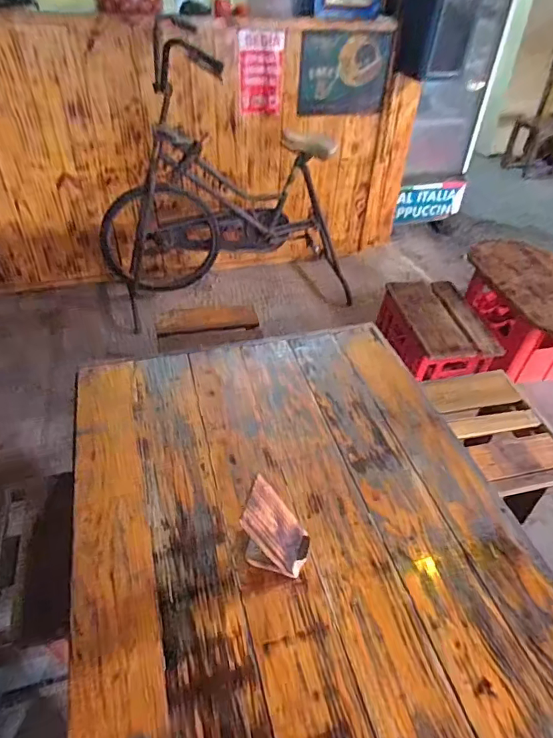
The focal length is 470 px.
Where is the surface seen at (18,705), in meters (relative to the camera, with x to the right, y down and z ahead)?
(-0.576, 0.751, 1.048)

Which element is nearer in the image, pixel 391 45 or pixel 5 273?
pixel 391 45

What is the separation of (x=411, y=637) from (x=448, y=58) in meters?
2.04

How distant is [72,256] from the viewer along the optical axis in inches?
82.42

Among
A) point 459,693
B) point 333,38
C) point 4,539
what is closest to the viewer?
point 459,693

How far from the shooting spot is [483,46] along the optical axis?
2.18 meters

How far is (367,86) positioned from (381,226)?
67.1 centimetres

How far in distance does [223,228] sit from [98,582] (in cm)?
168.8

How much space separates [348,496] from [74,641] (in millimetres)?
451

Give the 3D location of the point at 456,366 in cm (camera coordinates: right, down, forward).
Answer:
(66.5, -0.9, 172.7)

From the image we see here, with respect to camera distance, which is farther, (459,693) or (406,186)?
(406,186)

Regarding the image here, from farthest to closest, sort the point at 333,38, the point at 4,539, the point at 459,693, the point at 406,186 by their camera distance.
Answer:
the point at 406,186, the point at 333,38, the point at 4,539, the point at 459,693

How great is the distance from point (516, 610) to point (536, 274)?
1430 millimetres

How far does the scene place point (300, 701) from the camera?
0.58m

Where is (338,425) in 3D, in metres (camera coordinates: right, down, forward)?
(0.121, 0.109, 0.912)

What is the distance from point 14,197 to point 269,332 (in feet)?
3.87

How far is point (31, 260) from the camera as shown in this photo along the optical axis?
6.734 feet

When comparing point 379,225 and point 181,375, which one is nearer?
point 181,375

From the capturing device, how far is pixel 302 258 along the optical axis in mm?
2422

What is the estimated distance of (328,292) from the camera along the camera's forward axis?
2177 mm

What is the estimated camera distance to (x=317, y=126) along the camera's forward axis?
201.9 centimetres

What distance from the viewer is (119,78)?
1766 mm

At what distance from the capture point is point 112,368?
100.3 cm
